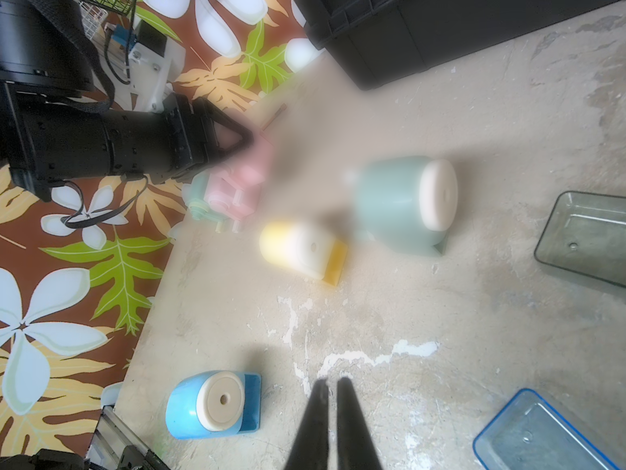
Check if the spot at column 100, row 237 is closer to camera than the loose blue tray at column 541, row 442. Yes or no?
No.
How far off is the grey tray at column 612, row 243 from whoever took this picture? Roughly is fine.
16 cm.
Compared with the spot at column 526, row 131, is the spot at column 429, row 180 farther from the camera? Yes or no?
No.
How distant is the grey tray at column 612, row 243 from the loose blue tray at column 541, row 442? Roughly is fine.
13 cm.
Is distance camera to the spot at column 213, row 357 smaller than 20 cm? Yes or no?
No.
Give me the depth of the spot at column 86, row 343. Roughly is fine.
63 cm.
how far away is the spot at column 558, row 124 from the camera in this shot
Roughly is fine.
21 cm.
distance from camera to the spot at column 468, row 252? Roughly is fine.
23 cm.
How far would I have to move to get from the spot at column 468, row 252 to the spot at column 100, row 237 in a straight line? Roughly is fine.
77 cm.
